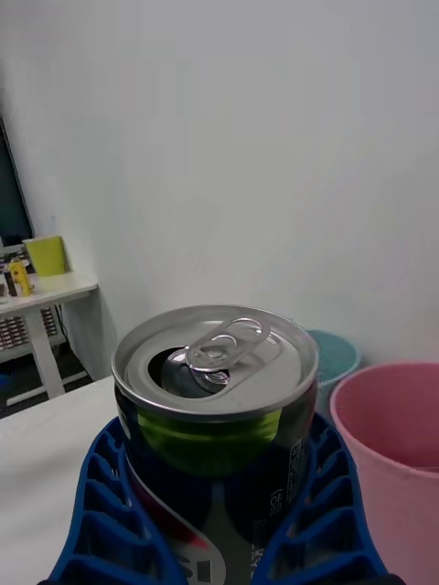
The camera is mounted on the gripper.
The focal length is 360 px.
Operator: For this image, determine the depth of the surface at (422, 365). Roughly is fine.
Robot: 37 cm or so.
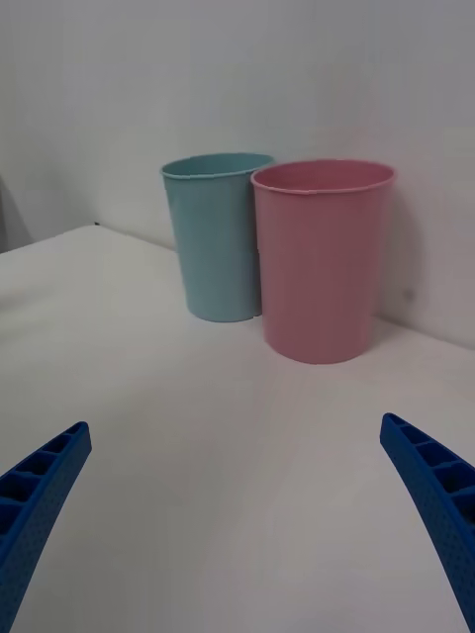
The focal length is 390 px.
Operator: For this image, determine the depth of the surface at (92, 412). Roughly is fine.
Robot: 46 cm or so.
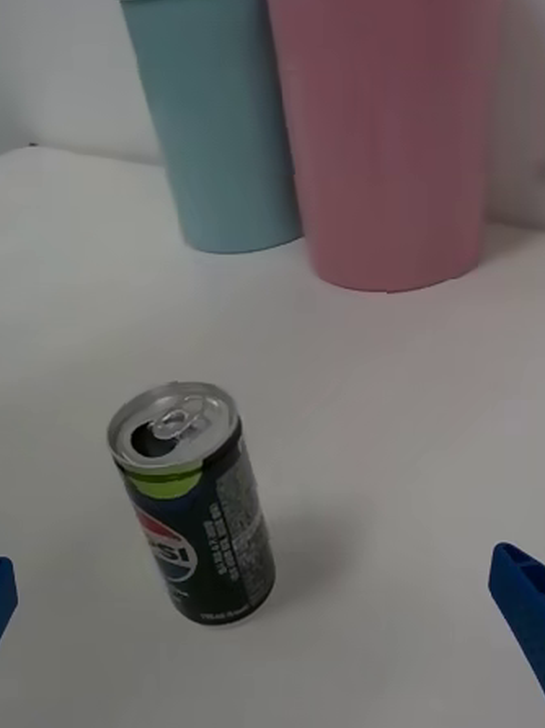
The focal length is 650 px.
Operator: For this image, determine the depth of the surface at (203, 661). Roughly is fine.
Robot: 27 cm or so.
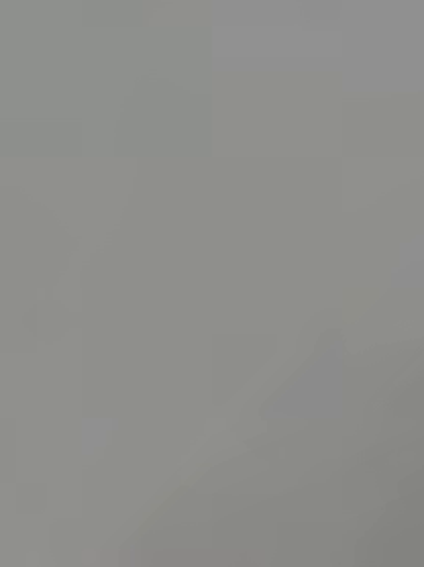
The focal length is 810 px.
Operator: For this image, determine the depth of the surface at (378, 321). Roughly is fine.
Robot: 25 cm or so.
